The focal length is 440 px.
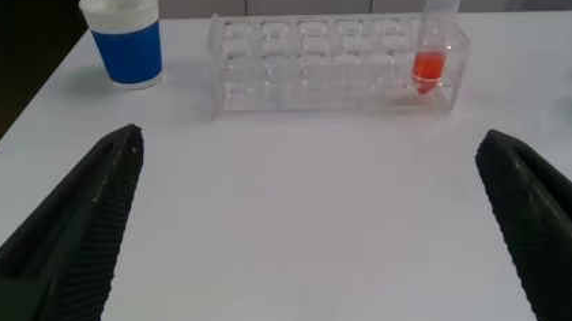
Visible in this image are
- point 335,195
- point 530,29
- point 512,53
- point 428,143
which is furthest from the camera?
point 530,29

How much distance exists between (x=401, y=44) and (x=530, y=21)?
312mm

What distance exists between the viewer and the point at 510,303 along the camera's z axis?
11.05 inches

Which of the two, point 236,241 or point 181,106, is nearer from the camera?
point 236,241

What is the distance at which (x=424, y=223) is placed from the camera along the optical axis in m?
0.331

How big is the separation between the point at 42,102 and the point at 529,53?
0.559m

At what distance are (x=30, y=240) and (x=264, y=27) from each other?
381mm

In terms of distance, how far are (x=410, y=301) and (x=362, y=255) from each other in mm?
44

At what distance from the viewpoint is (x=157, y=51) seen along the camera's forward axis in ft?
1.528

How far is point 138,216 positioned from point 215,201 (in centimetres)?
6.0

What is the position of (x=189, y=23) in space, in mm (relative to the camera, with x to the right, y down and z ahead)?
(-133, -190, 605)

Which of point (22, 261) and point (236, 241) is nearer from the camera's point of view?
point (22, 261)

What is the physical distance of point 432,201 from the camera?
348 millimetres

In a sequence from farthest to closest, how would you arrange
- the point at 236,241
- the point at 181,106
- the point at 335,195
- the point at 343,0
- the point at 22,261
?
1. the point at 343,0
2. the point at 181,106
3. the point at 335,195
4. the point at 236,241
5. the point at 22,261

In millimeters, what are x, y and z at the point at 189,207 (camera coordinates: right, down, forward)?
(-75, 37, 342)

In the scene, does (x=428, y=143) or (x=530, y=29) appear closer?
(x=428, y=143)

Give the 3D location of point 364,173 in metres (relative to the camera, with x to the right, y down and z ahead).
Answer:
(0.066, 0.011, 0.374)

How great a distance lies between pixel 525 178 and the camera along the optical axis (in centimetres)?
10.2

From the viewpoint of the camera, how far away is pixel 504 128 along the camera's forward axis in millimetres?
422

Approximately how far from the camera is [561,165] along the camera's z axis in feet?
1.254

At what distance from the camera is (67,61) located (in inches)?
20.75

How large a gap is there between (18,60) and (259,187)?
7.430ft

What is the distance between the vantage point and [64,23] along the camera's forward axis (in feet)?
8.004
